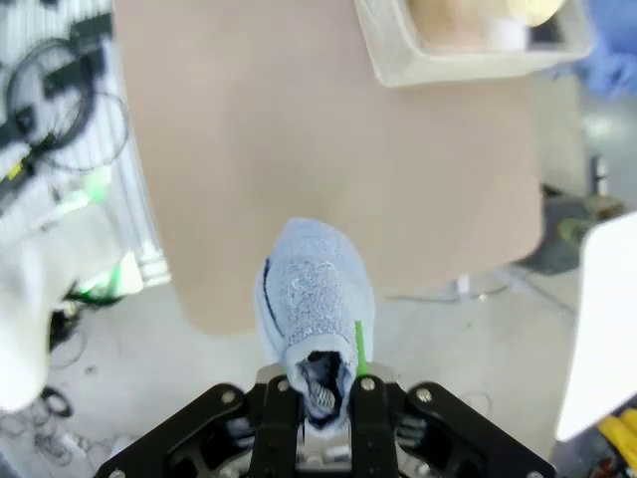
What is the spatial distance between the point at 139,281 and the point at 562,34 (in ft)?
2.70

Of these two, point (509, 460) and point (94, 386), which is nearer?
point (509, 460)

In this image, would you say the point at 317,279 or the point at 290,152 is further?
the point at 290,152

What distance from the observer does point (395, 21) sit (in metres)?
0.32

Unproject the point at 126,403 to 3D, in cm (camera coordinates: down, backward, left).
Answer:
(81.2, -156.5, 99.5)

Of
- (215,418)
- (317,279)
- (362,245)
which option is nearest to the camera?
(215,418)

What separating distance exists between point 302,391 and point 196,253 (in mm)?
426

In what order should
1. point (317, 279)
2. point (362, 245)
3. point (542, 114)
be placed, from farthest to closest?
point (542, 114), point (362, 245), point (317, 279)

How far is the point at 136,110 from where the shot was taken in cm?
43.1

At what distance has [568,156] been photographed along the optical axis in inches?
58.03

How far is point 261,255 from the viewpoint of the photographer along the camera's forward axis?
19.77 inches

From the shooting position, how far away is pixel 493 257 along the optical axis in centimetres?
54.2

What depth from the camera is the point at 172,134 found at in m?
0.45

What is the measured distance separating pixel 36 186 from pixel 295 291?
2.297 feet

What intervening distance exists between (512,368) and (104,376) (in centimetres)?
215.8

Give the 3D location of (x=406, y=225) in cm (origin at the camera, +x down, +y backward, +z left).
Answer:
(-3.1, -51.2, -12.6)

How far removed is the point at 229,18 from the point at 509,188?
48.5 centimetres

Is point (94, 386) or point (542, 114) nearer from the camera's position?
point (542, 114)

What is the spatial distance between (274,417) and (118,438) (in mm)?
2152

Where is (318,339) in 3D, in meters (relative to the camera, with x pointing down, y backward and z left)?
(0.029, -0.110, 0.000)

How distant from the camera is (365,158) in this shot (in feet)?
1.58

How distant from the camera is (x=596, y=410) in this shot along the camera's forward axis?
741 mm

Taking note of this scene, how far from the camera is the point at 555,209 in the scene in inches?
43.05
